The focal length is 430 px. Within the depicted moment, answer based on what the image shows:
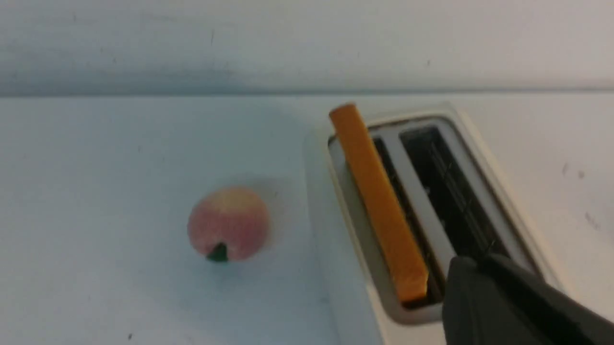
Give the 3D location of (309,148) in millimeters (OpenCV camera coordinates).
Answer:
(0, -21, 314)

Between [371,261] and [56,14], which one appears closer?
[371,261]

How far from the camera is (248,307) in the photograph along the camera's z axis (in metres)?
0.40

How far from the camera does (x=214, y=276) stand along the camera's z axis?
0.42 m

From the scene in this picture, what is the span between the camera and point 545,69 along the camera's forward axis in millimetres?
540

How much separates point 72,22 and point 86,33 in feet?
0.06

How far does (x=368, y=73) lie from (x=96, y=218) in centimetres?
36.3

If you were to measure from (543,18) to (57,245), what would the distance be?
0.57 m

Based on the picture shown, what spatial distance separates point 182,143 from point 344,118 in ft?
1.03

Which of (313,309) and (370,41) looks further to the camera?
(370,41)

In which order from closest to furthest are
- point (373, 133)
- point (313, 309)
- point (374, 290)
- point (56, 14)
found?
1. point (374, 290)
2. point (373, 133)
3. point (313, 309)
4. point (56, 14)

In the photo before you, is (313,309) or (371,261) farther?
(313,309)

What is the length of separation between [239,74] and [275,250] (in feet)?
0.84

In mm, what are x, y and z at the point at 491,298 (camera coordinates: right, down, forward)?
(39, 26, 94)

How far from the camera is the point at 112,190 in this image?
1.587 ft

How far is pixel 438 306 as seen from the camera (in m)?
0.23

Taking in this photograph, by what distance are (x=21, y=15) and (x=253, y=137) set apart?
0.974 ft

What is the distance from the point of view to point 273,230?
45.0cm

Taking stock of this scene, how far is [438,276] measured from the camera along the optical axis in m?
0.25

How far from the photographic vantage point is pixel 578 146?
508 millimetres

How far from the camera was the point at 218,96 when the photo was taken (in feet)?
1.97

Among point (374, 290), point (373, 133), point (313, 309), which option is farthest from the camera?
point (313, 309)

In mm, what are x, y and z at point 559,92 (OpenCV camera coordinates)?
(323, -110, 564)
